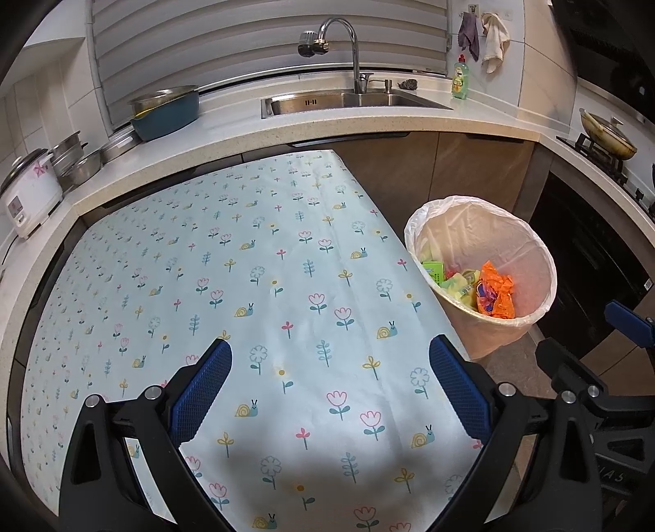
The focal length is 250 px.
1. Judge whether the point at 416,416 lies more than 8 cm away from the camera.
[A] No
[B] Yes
[B] Yes
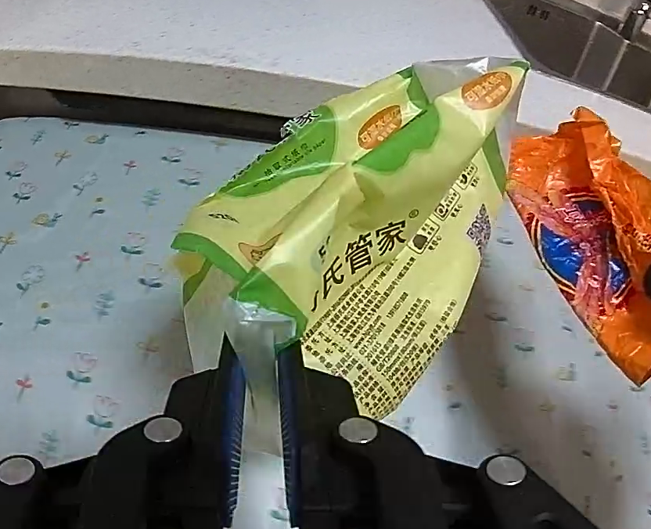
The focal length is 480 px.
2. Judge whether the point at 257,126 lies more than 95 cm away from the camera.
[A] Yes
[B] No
[B] No
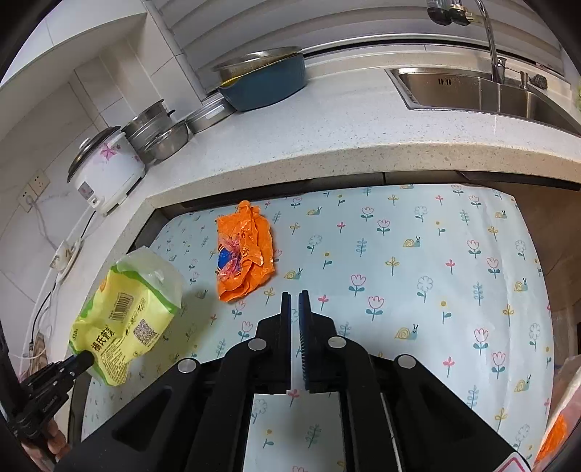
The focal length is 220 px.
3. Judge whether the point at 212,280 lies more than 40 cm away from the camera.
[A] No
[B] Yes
[A] No
